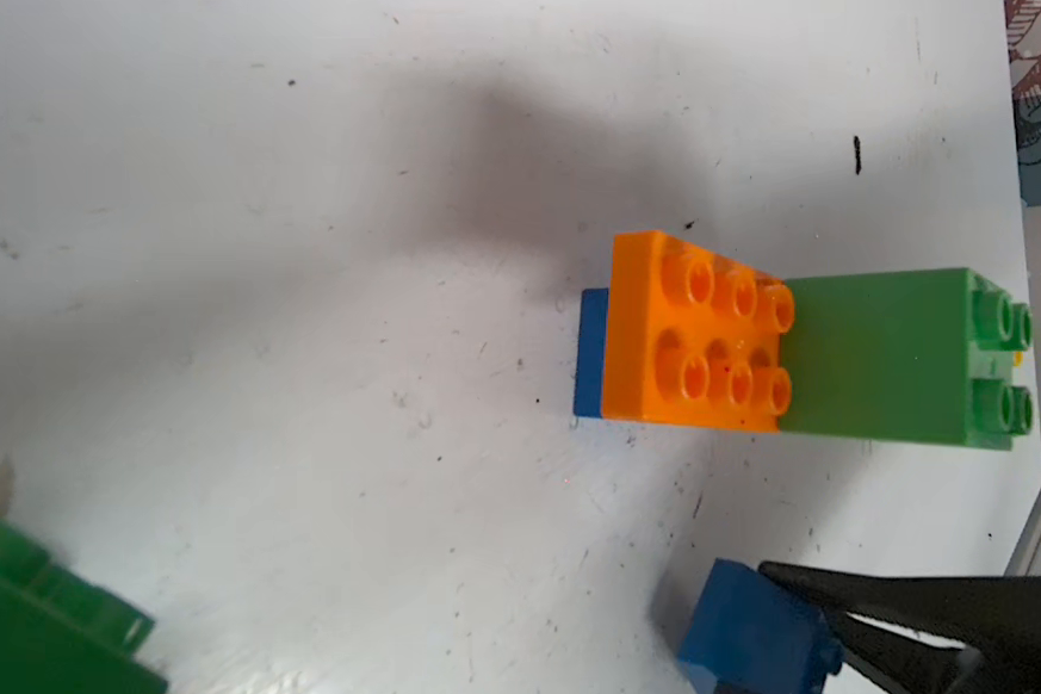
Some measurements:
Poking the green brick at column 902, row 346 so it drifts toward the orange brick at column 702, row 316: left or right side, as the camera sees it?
right
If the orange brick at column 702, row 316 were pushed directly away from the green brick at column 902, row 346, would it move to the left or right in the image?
left
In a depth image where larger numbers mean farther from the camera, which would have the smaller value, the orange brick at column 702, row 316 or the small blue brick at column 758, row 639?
the orange brick
